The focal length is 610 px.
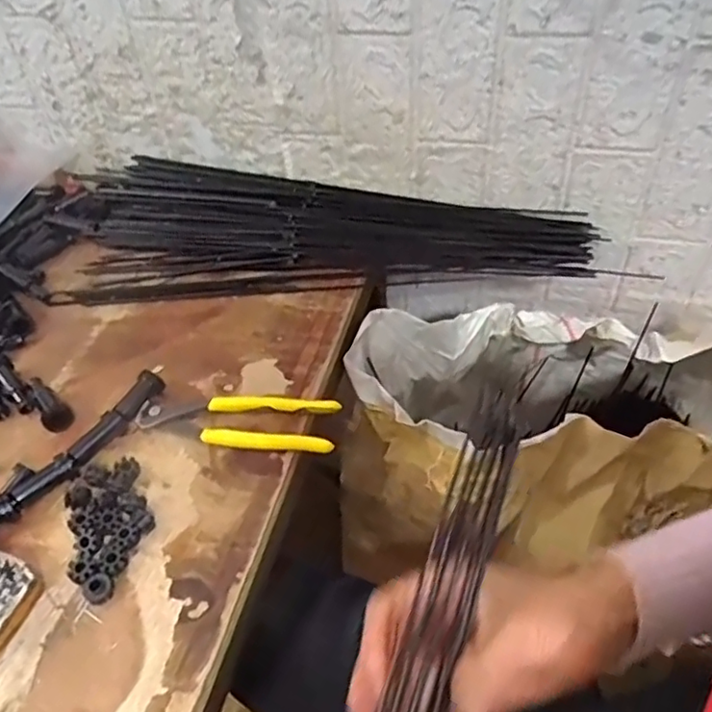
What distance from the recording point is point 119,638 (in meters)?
0.40

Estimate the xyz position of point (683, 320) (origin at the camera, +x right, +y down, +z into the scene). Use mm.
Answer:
(373, -40, 692)

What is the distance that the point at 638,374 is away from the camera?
76.0 centimetres

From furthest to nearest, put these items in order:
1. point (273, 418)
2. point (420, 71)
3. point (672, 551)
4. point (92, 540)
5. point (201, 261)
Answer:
point (201, 261)
point (420, 71)
point (273, 418)
point (92, 540)
point (672, 551)

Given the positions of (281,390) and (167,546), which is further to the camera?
(281,390)

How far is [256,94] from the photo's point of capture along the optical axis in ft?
2.06

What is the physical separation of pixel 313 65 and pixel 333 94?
0.03 meters

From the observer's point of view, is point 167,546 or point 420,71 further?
point 420,71

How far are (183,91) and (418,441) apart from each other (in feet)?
1.44

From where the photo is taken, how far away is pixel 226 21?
582 millimetres

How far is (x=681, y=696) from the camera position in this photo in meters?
0.41

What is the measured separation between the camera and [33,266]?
65.6cm

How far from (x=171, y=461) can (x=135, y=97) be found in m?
0.42

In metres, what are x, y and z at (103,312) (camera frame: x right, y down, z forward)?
(-0.252, -0.044, 0.607)

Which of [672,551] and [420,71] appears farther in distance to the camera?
[420,71]

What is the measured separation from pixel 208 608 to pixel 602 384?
587mm

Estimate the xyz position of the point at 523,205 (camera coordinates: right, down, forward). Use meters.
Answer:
(0.176, -0.158, 0.636)

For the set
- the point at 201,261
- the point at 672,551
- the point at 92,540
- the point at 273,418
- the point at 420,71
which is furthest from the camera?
the point at 201,261

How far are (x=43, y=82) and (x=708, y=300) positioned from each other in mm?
770

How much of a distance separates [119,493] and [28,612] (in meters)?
0.10

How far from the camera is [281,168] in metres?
0.68

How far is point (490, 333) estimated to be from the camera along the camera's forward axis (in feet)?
2.08

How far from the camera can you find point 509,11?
0.51 metres
